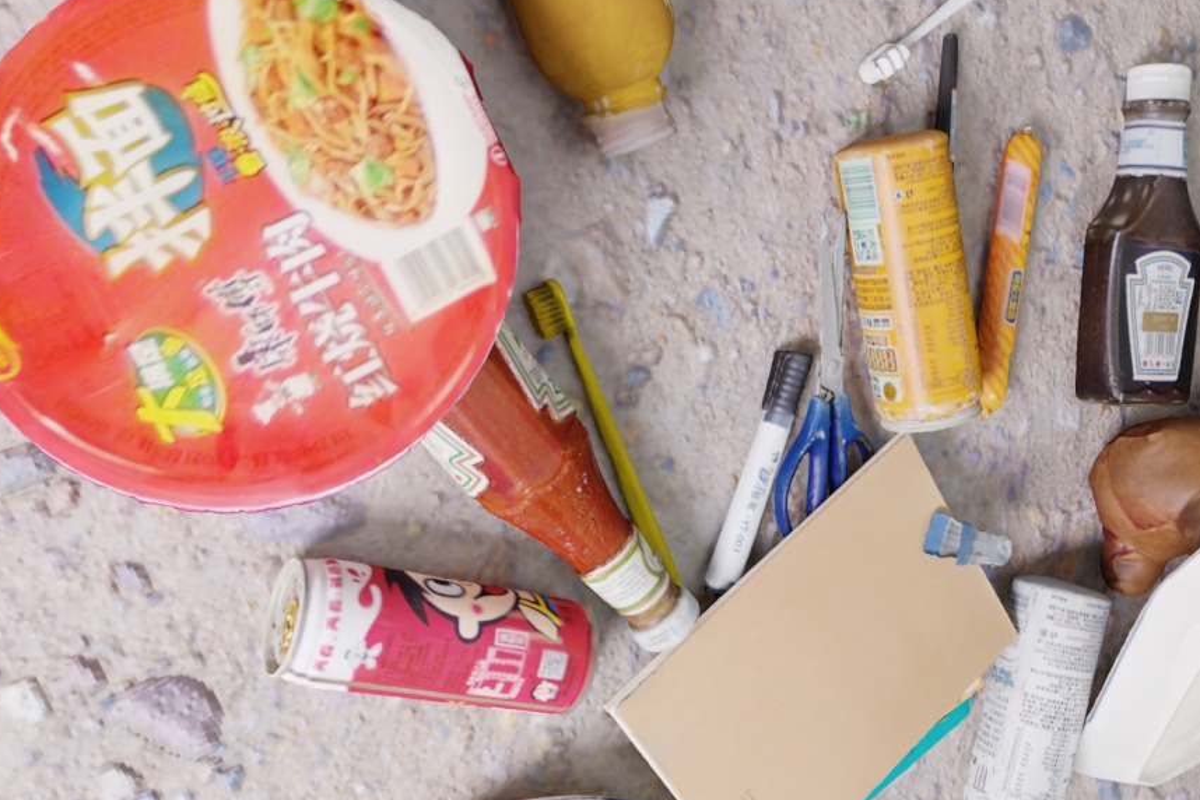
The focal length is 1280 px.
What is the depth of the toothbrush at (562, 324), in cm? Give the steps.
Edge pixels: (548, 279), (673, 582)
True size across the view ≈ 15.5 cm
Apparent size = √((673 - 548)² + (582 - 279)²) = 328 px
Depth = focal length × true size / apparent size = 1280 × 15.5 / 328 = 60.5 cm
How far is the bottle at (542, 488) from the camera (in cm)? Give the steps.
Edge pixels: (469, 386), (679, 642)
True size across the view ≈ 14.6 cm
Apparent size = √((679 - 469)² + (642 - 386)²) = 331 px
Depth = focal length × true size / apparent size = 1280 × 14.6 / 331 = 56.5 cm
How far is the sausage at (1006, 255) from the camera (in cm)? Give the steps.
Edge pixels: (1025, 128), (982, 416)
True size across the view ≈ 16.2 cm
Apparent size = √((1025 - 982)² + (416 - 128)²) = 291 px
Depth = focal length × true size / apparent size = 1280 × 16.2 / 291 = 71.3 cm
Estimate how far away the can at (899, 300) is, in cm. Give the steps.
Edge pixels: (889, 135), (931, 431)
True size across the view ≈ 15.3 cm
Apparent size = √((931 - 889)² + (431 - 135)²) = 299 px
Depth = focal length × true size / apparent size = 1280 × 15.3 / 299 = 65.5 cm
